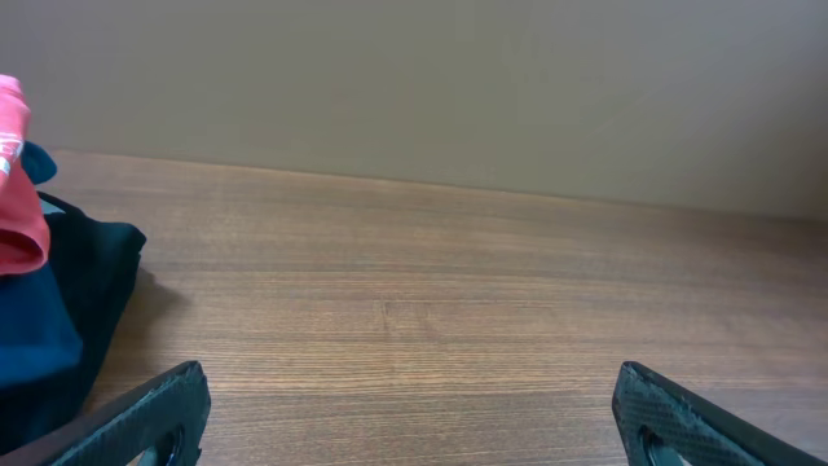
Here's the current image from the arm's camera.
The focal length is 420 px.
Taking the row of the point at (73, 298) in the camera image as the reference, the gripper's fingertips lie below it.
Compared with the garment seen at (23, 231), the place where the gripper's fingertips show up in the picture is lower.
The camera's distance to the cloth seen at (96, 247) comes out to 11 in.
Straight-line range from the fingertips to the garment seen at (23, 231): 9 in.
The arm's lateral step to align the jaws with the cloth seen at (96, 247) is 9 in left.
